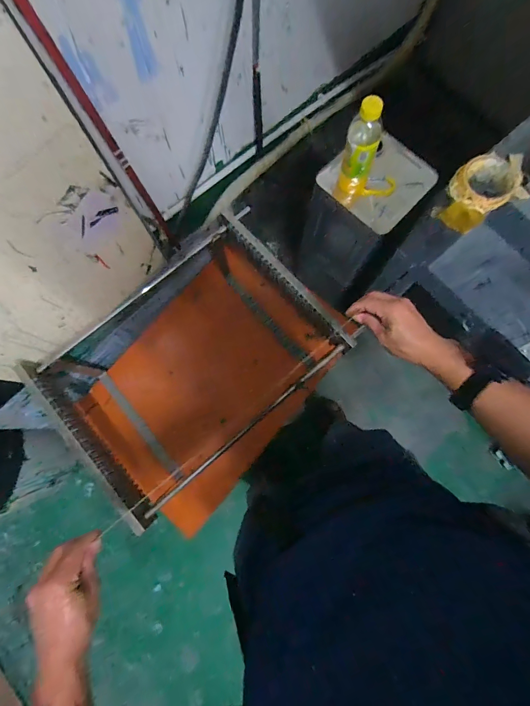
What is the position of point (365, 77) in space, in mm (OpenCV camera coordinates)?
(435, -1192, 1414)

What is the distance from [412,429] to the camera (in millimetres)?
1303

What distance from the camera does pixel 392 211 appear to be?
32.28 inches

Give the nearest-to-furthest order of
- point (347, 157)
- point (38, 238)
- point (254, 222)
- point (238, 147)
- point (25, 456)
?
point (38, 238)
point (347, 157)
point (25, 456)
point (238, 147)
point (254, 222)

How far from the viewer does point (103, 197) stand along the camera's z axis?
562 millimetres

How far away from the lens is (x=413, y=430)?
4.273 feet

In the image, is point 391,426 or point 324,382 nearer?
point 391,426

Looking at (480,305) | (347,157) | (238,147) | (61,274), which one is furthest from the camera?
(238,147)

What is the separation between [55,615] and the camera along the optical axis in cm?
36.6

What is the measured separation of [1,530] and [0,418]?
0.778 metres

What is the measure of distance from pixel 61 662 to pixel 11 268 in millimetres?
532

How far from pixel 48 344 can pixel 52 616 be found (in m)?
0.539

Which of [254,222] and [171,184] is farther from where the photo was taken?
[254,222]

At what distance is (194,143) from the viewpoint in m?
1.149

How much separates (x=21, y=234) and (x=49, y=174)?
0.101 metres

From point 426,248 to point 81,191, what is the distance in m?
0.654

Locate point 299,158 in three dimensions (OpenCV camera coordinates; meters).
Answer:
(0.155, -0.875, 1.471)

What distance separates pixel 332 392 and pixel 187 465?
33.47 inches

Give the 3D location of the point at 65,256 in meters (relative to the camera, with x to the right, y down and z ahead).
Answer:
(-0.363, -0.176, 0.595)

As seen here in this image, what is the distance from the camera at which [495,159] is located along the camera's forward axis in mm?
551

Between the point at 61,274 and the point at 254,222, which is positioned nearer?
the point at 61,274

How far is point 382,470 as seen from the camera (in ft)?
1.989

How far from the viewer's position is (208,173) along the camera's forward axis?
1.272 m
